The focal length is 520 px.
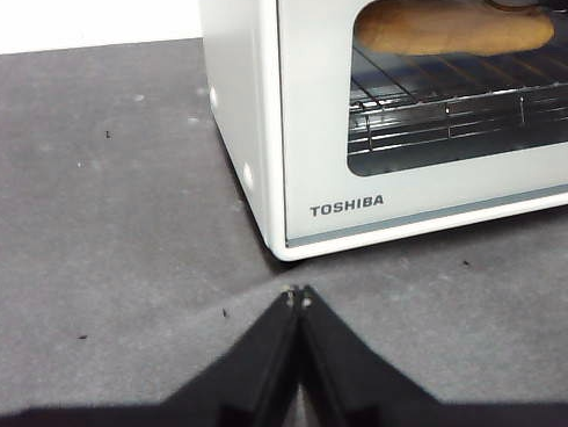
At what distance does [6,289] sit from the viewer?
306 millimetres

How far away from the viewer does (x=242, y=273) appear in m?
0.31

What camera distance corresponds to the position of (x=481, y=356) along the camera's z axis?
10.05 inches

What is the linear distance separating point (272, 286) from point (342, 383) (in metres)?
0.22

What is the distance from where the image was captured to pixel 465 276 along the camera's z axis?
0.30m

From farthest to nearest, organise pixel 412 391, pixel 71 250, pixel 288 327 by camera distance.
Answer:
1. pixel 71 250
2. pixel 288 327
3. pixel 412 391

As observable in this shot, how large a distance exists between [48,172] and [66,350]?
0.631 ft

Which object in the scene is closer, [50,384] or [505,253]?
[50,384]

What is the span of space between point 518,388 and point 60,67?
577 mm

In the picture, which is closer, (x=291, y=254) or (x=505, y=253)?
(x=291, y=254)

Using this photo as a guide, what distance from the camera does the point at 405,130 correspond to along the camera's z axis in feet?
1.28

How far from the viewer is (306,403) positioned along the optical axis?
11.8 centimetres

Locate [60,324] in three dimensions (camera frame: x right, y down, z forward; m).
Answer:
(-0.117, 0.058, 0.284)

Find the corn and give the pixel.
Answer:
[454, 27]

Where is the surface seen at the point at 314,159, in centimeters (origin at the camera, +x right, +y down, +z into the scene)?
(1.5, -2.6, 24.9)

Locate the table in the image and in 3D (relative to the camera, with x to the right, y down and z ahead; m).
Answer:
(70, 208), at (-0.149, -0.004, 0.372)

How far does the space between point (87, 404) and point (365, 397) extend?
201 millimetres

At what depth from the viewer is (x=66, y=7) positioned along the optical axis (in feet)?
2.14

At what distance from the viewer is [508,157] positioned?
284 mm
